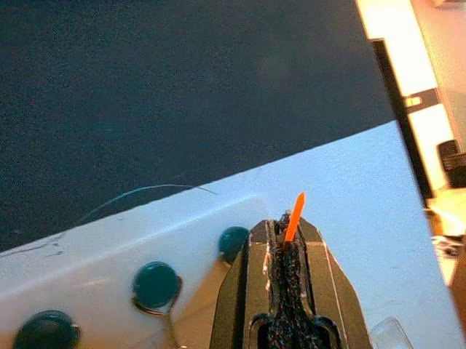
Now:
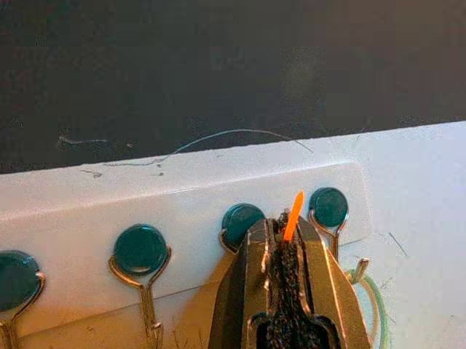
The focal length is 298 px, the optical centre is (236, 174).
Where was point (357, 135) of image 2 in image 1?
[257, 168]
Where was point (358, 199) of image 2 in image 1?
hidden
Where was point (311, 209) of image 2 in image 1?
[220, 251]
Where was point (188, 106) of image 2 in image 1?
[79, 176]
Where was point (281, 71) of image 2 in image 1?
[174, 121]
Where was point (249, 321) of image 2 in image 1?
on the gripper
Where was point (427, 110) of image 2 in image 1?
[319, 131]
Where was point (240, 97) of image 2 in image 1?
[135, 156]
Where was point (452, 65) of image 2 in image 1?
[335, 86]
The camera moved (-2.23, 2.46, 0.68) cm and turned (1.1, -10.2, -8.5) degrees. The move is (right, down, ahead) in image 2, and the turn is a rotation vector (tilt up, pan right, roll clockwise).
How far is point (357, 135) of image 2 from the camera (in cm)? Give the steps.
In image 1: (257, 168)
Lens distortion: small
With the camera's turn undone = (257, 168) rotated by (-1.1, 10.2, 8.5) degrees = (312, 181)
Shift in y = 181 - 135 = 46 px
Pixels from centre = 181 - 174 = 7 px
Depth = (focal length * move down - pixels from centre * move ahead) / shift = (298 * 2.46 - 7 * 0.68) / 46 = (733.08 - 4.76) / 46 = 728.32 / 46 = 15.8 cm
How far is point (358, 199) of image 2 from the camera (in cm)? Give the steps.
In image 1: hidden, so can't triangulate
Depth ≈ 15.0 cm
